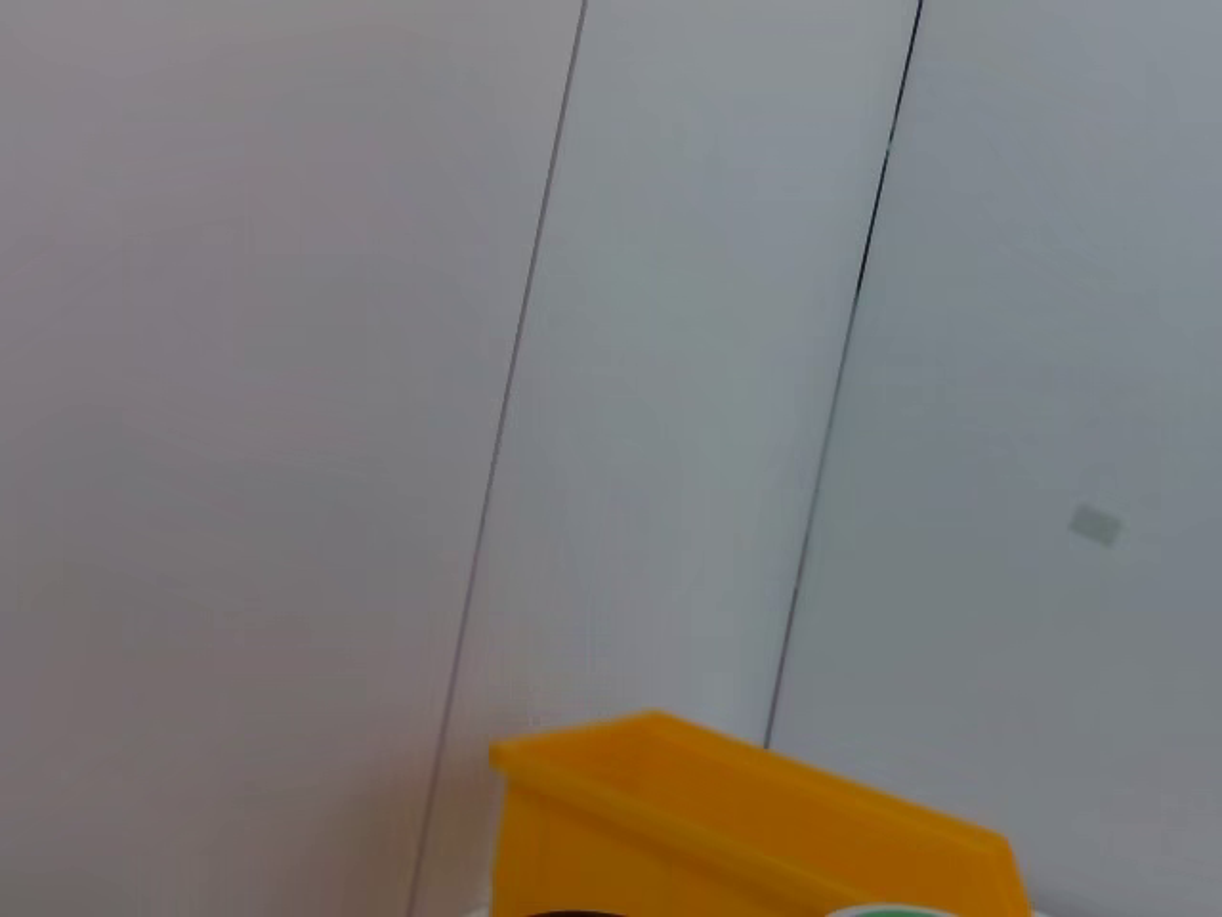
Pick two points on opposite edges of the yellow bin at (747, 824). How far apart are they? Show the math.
True size: about 19.9 cm
Opposite edges: (501, 814), (946, 814)
Apparent size = 946 - 501 = 445 px
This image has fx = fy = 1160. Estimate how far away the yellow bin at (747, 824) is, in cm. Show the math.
Depth = focal length * true size / apparent size = 1160 * 19.9 / 445 = 51.9 cm
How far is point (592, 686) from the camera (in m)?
0.671
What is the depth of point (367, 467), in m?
0.486
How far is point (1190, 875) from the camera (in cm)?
76.8
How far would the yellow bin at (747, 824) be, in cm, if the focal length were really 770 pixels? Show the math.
Depth = focal length * true size / apparent size = 770 * 19.9 / 445 = 34.4 cm
